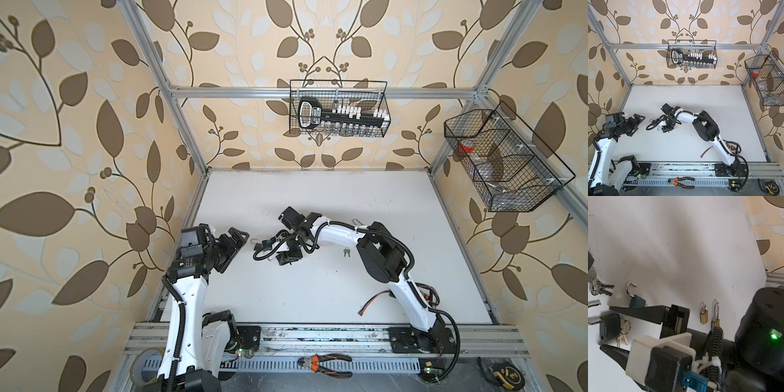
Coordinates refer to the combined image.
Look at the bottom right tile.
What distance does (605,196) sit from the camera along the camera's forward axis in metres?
0.235

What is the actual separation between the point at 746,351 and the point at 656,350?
0.357 ft

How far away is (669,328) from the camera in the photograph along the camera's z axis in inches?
10.01

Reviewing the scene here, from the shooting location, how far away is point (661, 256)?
36.0 cm

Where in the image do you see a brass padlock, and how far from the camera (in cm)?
(704,314), 52.2 cm

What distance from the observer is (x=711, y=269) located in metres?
0.539

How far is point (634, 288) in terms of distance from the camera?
1.025ft

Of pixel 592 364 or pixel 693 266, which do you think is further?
pixel 693 266

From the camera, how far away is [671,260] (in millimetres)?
387

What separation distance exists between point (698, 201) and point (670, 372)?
36.2 centimetres

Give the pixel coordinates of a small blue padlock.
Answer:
(637,301)

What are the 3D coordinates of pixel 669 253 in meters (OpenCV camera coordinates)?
(-0.031, -0.070, 0.379)

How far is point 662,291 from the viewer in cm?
37.7

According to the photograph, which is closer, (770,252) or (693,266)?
(693,266)

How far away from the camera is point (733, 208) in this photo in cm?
60.3

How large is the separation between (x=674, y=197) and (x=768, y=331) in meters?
0.256

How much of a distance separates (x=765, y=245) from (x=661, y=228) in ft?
2.066

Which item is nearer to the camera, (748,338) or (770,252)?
(748,338)

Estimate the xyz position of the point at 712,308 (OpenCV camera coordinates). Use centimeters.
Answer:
(6.0, 3.1, 57.7)
